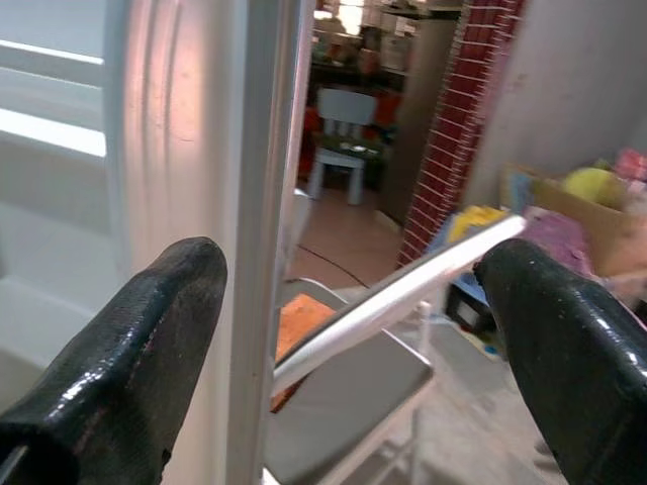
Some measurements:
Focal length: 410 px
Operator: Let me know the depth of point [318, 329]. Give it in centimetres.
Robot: 30.9 centimetres
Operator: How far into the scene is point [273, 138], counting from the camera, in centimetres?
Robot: 23.0 centimetres
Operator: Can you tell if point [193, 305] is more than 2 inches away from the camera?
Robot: yep
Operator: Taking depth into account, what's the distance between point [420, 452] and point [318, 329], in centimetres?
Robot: 86.8 centimetres
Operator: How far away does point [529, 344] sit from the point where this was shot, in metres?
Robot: 0.081 metres
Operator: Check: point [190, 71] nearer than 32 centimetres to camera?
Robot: yep
